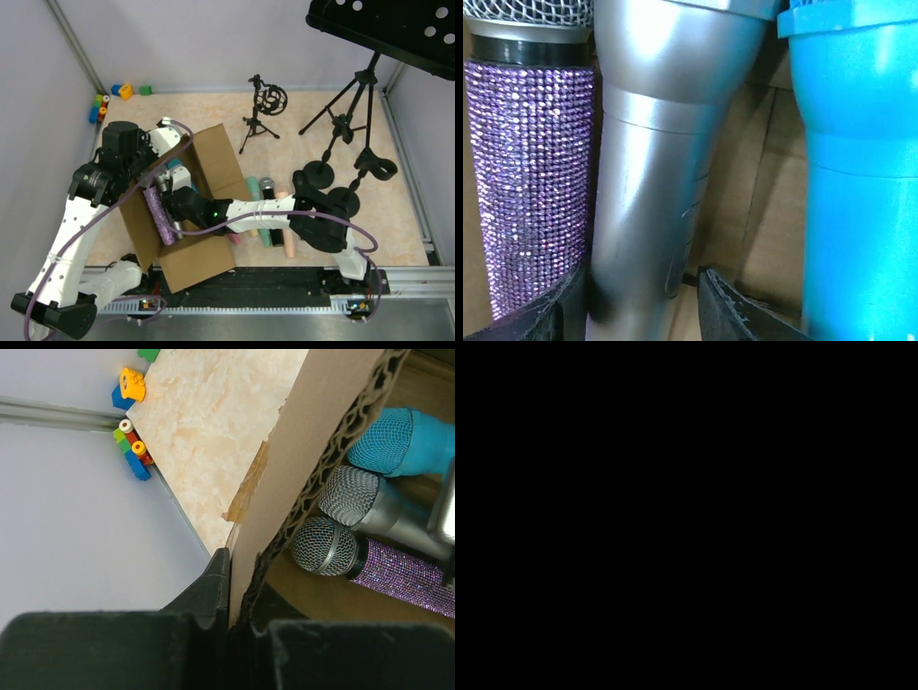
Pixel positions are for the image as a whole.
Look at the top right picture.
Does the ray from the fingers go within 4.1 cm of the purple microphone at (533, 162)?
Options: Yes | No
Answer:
No
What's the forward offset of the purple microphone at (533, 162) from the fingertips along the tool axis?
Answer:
0.011 m
